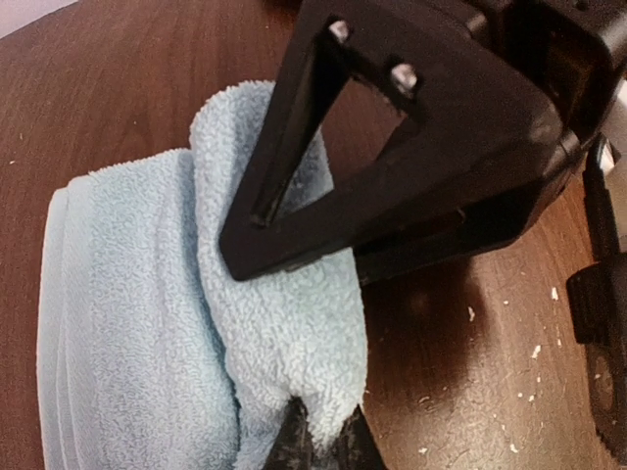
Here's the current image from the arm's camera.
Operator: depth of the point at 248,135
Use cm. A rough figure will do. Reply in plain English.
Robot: 10 centimetres from the camera.
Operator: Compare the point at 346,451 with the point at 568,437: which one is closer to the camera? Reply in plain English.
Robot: Looks like the point at 346,451.
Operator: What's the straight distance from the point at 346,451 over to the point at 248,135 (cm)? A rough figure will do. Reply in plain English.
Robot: 10 centimetres
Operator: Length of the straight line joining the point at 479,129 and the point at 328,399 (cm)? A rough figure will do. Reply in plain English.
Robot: Around 7 centimetres, point to point.
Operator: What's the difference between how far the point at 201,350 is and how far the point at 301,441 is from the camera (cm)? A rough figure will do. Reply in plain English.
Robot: That's about 4 centimetres.
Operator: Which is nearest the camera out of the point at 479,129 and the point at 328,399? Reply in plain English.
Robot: That's the point at 479,129.
